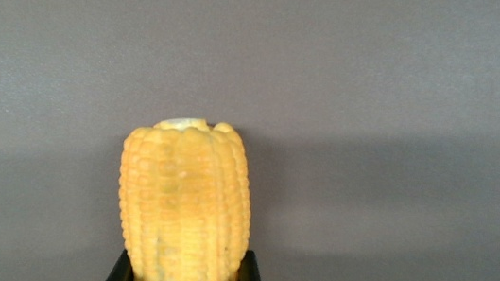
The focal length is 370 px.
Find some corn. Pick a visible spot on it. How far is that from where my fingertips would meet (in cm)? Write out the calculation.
Where the fingertips would meet: pixel (191, 271), depth: about 16.4 cm
Corn: pixel (184, 178), depth: about 13.2 cm
Ahead = object depth - fingertip depth = 13.2 - 16.4 = -3.2 cm
Right of the fingertips: about 0.0 cm
Down from the fingertips: about -4.5 cm
Total distance = sqrt(ahead^2 + right^2 + down^2) = sqrt((-3.2)^2 + 0.0^2 + (-4.5)^2) = 5.5 cm
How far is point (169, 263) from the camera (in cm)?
13.2
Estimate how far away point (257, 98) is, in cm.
16.7
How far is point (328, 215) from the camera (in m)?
0.169
